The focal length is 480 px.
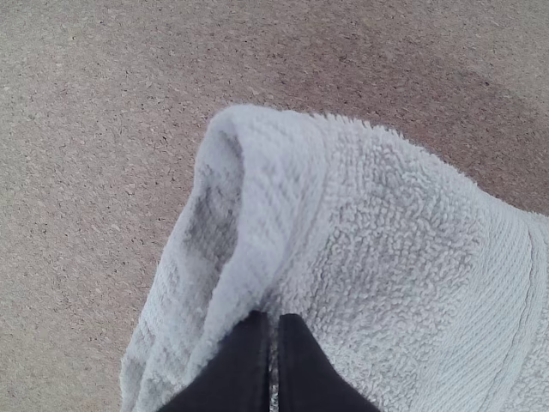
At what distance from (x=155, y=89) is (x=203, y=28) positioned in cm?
2.5

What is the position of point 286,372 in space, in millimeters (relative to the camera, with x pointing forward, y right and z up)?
(65, 1, -22)

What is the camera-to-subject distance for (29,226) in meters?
0.139

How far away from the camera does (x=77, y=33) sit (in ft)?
0.451

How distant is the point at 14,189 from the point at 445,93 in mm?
151

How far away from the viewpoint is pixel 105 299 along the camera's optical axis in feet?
0.465

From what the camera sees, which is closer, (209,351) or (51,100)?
(209,351)

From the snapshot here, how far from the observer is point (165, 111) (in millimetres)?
141

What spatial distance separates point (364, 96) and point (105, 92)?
8.4cm

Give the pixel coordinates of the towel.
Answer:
(387, 224)

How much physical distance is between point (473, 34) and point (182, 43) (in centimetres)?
10.3

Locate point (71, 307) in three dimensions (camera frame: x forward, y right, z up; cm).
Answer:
(14.1, -7.0, -3.0)

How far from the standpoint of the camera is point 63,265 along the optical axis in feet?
0.461

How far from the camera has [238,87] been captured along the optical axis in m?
0.142

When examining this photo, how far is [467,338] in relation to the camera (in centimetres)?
13.8

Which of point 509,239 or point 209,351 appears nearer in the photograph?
point 209,351

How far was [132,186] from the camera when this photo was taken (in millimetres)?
141
